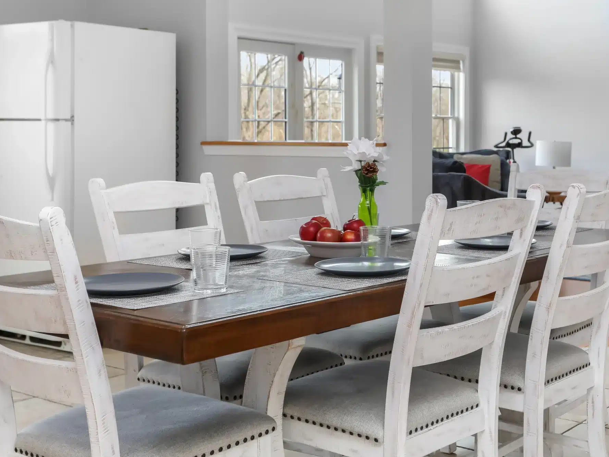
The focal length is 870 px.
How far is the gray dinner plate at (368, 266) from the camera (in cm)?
203.7
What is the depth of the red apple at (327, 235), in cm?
232.4
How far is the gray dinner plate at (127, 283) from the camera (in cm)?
179.6
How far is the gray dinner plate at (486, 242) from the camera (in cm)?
246.5
